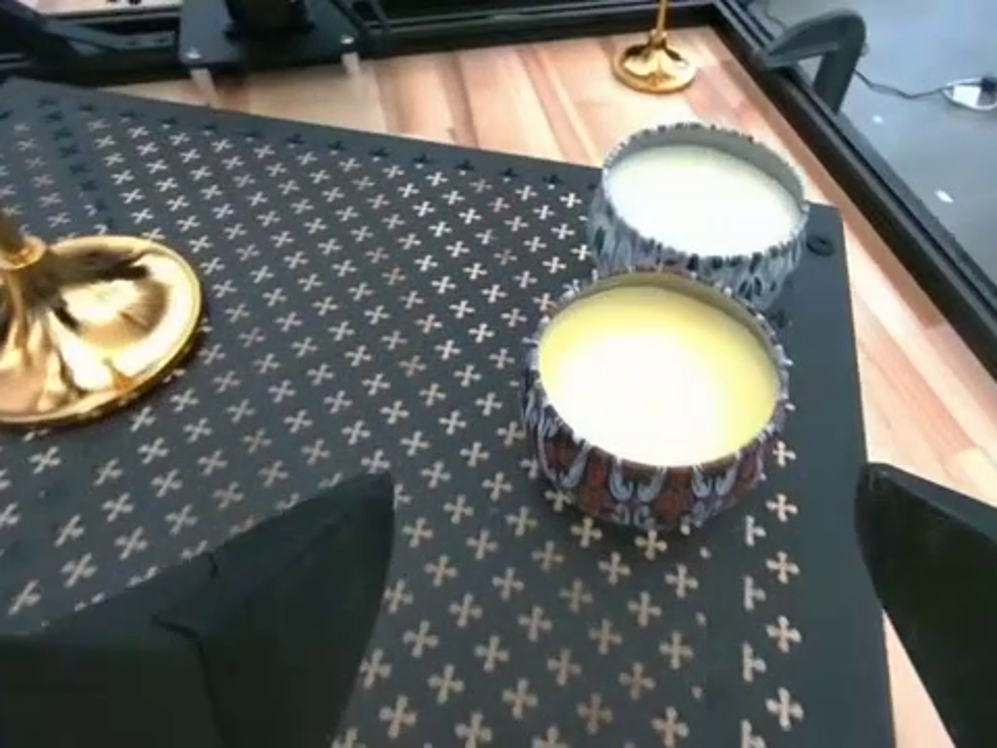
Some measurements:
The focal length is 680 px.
claw tip to the patterned tin candle at (659, 395) distance (cm) = 4.2
